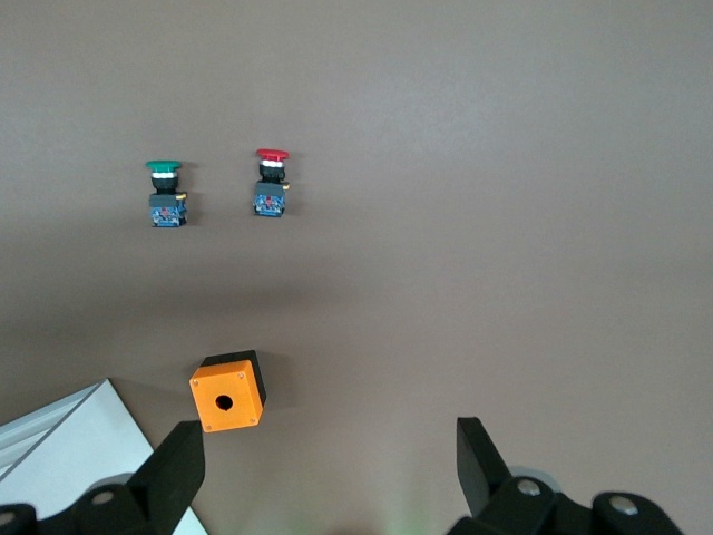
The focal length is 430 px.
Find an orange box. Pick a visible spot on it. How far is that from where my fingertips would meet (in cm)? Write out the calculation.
Where the fingertips would meet: at (330, 426), depth ≈ 16.4 cm
Orange box: at (226, 385), depth ≈ 53.7 cm
Forward = object depth - fingertip depth = 53.7 - 16.4 = 37.3 cm
Right of the fingertips ≈ -15.4 cm
Down from the fingertips ≈ 8.5 cm
Straight-line distance = sqrt(forward^2 + right^2 + down^2) = sqrt(37.3^2 + (-15.4)^2 + 8.5^2) = 41.2 cm
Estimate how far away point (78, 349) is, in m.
0.586
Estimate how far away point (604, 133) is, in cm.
52.9
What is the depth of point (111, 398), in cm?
58.4
